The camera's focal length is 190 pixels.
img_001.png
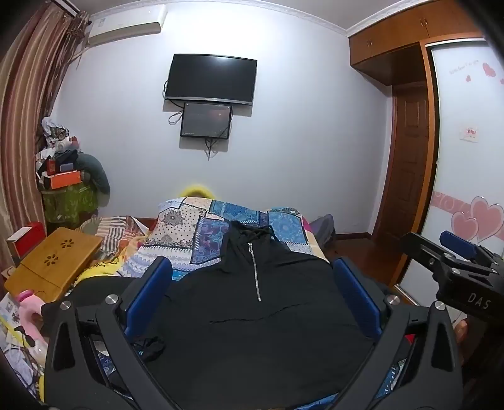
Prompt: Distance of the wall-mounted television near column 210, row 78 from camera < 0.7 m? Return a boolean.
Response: False

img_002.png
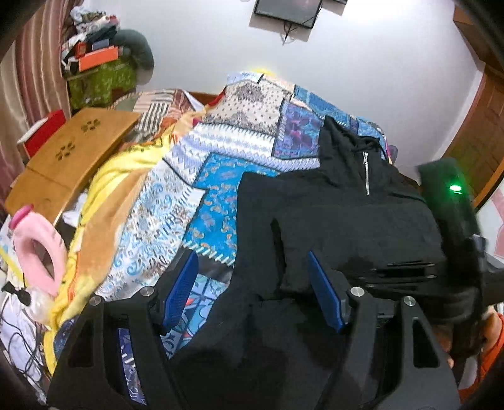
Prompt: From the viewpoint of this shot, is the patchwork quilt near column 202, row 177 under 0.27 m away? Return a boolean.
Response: False

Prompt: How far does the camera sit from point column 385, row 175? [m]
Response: About 0.364 m.

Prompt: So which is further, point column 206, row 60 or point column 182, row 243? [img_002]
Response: Point column 206, row 60.

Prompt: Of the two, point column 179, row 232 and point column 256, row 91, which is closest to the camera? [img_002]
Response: Point column 179, row 232.

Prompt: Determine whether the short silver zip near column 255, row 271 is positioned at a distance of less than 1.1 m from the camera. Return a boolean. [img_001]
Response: True

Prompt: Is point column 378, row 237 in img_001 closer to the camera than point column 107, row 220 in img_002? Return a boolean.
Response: False

